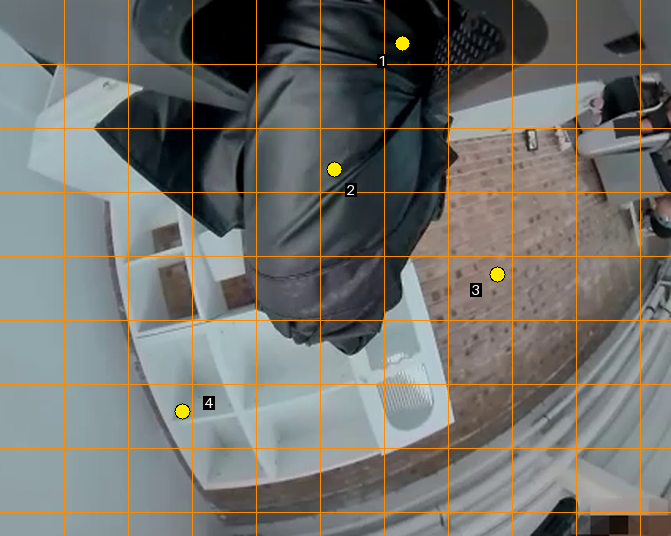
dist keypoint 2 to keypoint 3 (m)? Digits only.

1.430

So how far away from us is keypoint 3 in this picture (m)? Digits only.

1.187

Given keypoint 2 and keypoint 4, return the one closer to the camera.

keypoint 2

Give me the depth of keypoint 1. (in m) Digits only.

0.067

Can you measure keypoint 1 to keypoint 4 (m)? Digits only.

1.127

